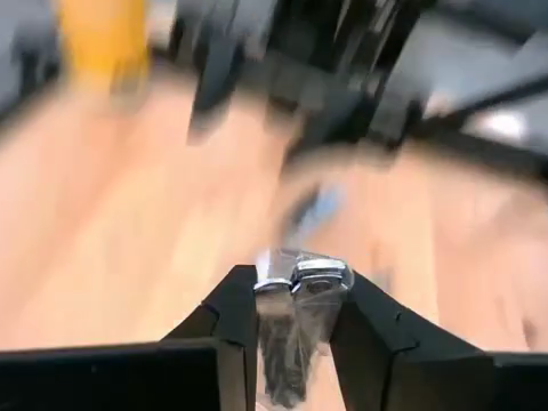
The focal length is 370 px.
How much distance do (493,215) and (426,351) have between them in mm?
513

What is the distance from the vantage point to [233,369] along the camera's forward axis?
0.129 ft

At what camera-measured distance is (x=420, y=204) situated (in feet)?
1.588

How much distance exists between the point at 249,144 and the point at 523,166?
405mm

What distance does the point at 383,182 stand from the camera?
0.498m

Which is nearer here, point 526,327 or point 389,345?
point 389,345

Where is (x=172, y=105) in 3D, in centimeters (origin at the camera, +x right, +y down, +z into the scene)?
(-14.4, -14.2, 52.0)

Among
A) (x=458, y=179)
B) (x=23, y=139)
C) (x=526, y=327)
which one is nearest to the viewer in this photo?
(x=526, y=327)

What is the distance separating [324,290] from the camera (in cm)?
9.0

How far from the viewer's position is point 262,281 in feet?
0.293

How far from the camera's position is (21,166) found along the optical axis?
401 millimetres

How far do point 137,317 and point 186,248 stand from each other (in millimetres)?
84

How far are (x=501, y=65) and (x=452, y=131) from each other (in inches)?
17.07

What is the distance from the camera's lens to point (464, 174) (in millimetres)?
543

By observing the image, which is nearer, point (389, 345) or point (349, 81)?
point (389, 345)

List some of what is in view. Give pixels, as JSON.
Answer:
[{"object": "clear packet", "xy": [289, 325]}]

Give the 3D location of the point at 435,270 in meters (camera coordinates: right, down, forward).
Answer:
(0.180, 0.072, 0.419)

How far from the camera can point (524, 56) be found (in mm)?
846
